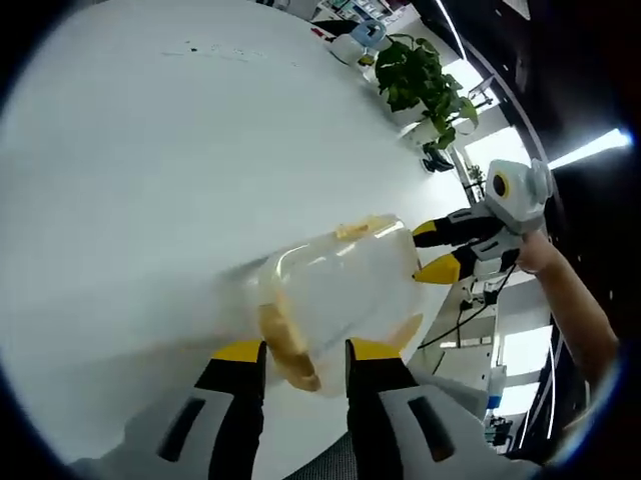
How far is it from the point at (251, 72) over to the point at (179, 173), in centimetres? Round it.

22cm

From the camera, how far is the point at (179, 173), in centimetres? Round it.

15cm

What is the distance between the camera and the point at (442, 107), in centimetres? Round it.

41cm

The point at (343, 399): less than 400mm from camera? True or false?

true

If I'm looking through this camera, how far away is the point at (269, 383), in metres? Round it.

0.15m

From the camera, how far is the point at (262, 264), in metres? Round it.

0.18m

